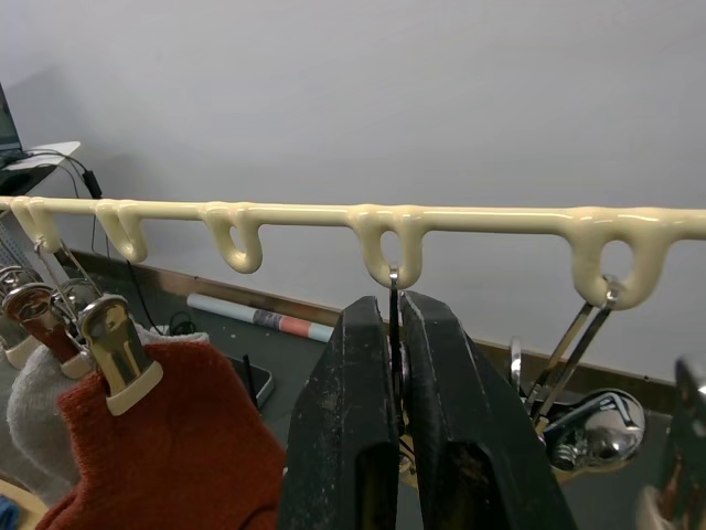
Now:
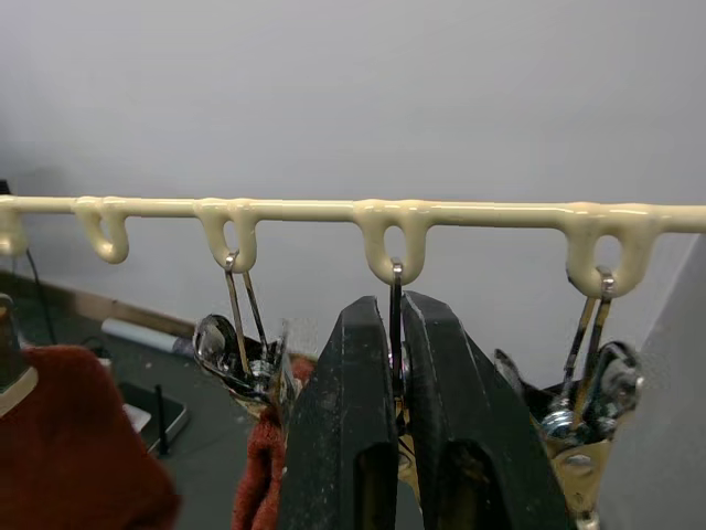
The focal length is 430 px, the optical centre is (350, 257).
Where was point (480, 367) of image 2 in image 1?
on the gripper
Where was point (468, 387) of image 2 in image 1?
on the gripper
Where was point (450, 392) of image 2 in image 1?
on the gripper
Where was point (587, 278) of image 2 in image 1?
on the gripper
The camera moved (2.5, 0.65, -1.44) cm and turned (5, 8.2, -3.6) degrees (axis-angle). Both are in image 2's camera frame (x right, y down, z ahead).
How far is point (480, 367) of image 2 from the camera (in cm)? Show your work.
Same point in image 1: it moves with the camera, so can't triangulate
Estimated depth ≈ 7.1 cm
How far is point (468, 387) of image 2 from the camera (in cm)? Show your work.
Same point in image 1: it moves with the camera, so can't triangulate
Estimated depth ≈ 6.6 cm
